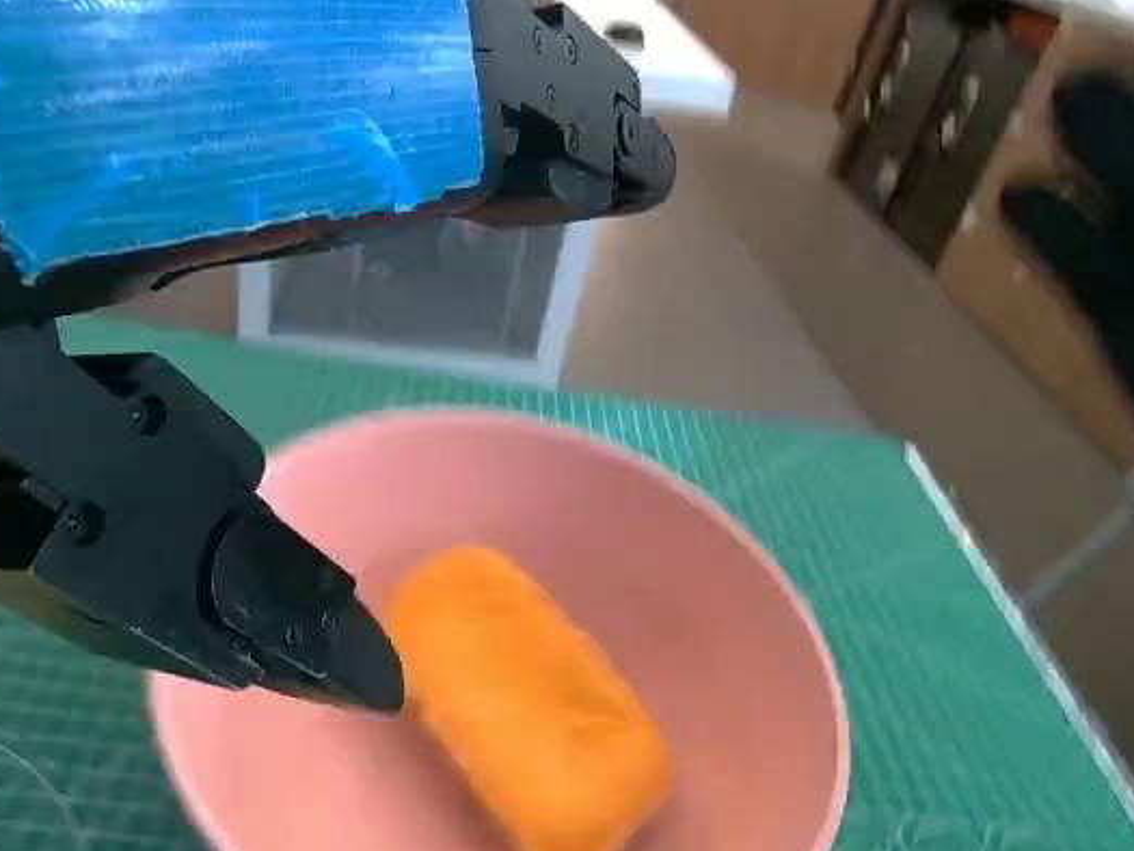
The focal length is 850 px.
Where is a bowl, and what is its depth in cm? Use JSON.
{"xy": [746, 577], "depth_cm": 28.5}
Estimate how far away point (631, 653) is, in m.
0.313
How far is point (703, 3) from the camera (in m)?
3.292
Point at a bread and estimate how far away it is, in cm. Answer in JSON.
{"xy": [532, 698], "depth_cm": 27.3}
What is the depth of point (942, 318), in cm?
221.3
